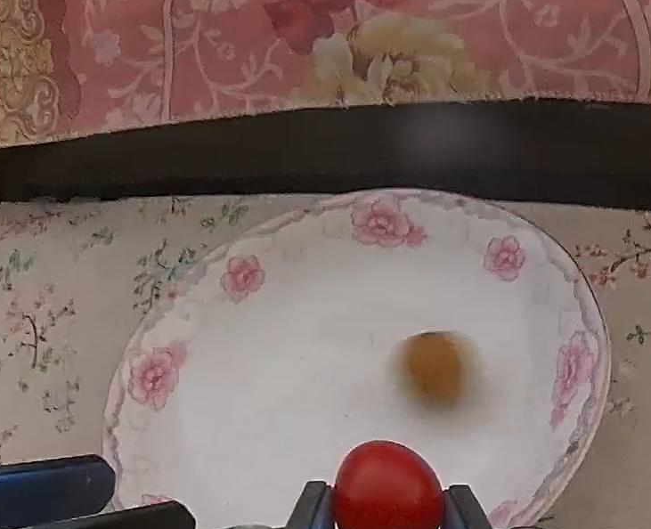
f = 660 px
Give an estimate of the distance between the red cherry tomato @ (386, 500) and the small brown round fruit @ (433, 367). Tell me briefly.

Looks like 121 mm.

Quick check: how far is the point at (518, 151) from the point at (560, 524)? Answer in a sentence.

I get 170 mm.

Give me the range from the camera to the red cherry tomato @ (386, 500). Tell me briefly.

Around 125 mm.

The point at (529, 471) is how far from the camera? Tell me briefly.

Roughly 183 mm from the viewpoint.

